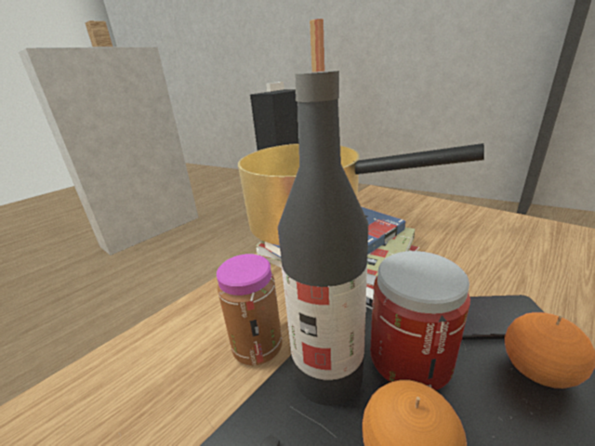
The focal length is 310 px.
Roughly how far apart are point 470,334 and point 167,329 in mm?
386

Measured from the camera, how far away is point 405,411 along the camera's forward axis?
0.229 m

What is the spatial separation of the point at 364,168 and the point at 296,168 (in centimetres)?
19.1

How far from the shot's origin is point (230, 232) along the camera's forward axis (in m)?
2.396

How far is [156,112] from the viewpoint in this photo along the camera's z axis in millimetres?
2200

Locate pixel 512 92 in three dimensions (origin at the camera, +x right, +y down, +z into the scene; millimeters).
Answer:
(1567, -951, 2240)

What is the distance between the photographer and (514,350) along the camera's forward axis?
0.309 meters

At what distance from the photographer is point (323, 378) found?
0.291 metres

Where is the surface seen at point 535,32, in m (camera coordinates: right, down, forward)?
(1.584, -1.268, 2.052)

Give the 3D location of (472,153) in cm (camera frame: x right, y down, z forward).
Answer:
(22.4, -8.8, 39.3)

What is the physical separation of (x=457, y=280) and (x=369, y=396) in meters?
0.148

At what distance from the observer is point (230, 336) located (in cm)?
34.6

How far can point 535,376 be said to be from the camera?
297mm

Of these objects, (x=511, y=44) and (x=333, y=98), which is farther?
(x=511, y=44)

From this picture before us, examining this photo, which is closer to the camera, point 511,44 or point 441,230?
point 441,230

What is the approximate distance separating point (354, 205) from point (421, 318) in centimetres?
12.1

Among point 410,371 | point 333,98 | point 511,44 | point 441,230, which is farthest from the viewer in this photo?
point 511,44

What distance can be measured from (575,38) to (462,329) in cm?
240.9

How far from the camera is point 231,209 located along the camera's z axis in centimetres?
279.9

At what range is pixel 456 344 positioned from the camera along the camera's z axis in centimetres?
28.9

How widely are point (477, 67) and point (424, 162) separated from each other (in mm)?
2441

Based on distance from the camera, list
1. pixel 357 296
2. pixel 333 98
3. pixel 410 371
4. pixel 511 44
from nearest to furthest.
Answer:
1. pixel 333 98
2. pixel 357 296
3. pixel 410 371
4. pixel 511 44
